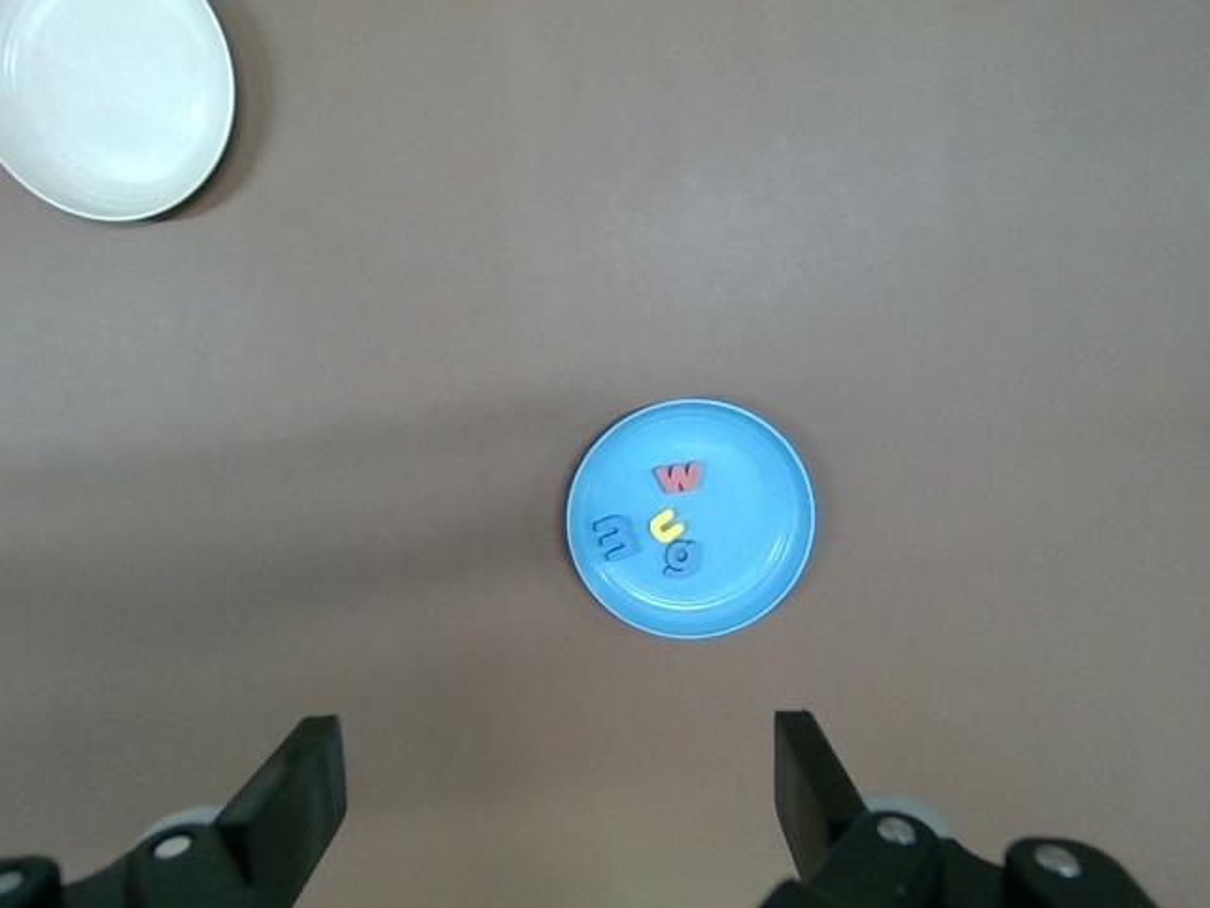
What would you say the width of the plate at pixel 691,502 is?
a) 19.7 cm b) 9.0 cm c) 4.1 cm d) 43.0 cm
a
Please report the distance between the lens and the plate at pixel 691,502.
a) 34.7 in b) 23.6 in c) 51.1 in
b
